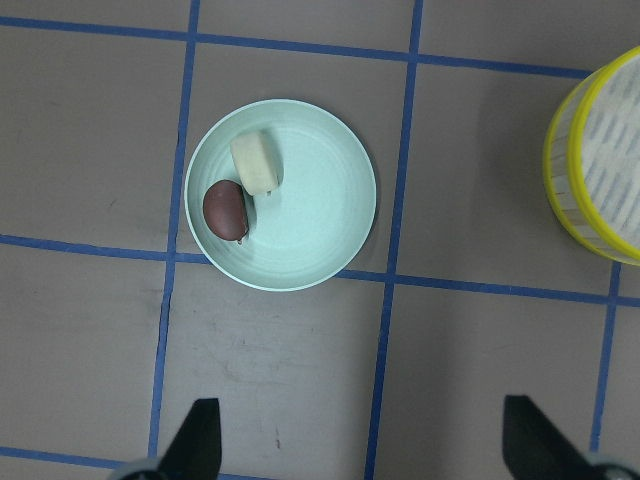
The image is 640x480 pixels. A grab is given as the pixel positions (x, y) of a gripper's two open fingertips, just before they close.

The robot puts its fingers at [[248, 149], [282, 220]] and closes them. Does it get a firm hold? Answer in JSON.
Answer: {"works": false, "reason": "finger_hits_object"}

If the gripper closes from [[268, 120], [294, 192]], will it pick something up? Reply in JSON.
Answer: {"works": false, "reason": "slips"}

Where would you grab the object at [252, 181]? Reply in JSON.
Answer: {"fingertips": [[224, 161], [288, 168]]}

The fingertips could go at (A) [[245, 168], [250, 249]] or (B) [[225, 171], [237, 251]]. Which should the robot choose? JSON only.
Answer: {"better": "B", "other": "blocked"}

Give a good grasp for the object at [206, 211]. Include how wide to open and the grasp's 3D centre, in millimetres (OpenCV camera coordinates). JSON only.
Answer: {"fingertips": [[199, 216], [256, 207]], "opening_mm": 63, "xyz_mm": [-103, -29, 494]}

